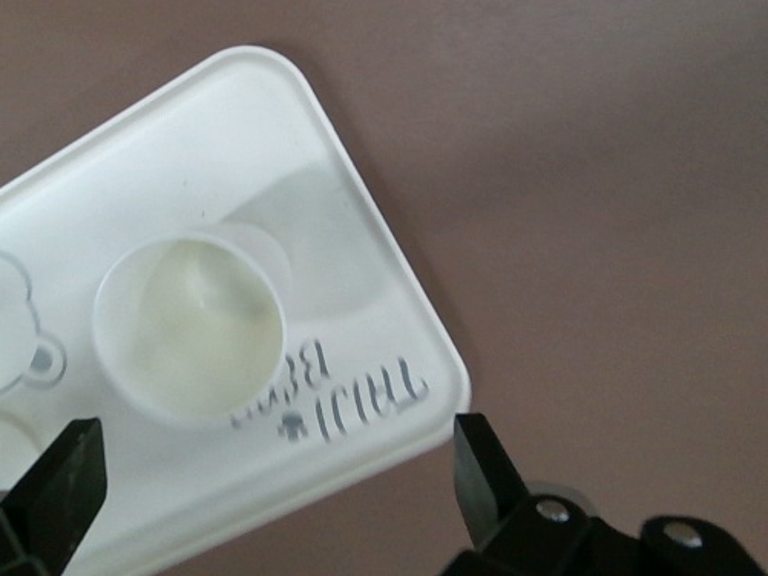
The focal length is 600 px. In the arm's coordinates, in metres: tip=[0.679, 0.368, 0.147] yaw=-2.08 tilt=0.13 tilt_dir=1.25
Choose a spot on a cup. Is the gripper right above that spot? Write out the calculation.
Cup: pixel (187, 324)
Spot straight below the gripper: (331, 288)
Error right in the picture ≈ -0.070 m
Error up in the picture ≈ -0.014 m
Picture right, in the arm's axes = (cos(yaw), sin(yaw)) = (cos(-2.08), sin(-2.08)) = (-0.487, -0.873)
Picture up, in the arm's axes = (-sin(yaw), cos(yaw)) = (0.873, -0.487)
Move = error right * picture right + error up * picture up = -0.070 * (-0.487, -0.873) + (-0.014) * (0.873, -0.487) = (0.022, 0.068) m
Goal = tip + move = (0.679, 0.368) + (0.022, 0.068) = (0.701, 0.436) m
Length of the move = sqrt(0.022^2 + 0.068^2) = 0.071 m
Lined up (within 0.02 m)? 0.071 >= 0.02, so no
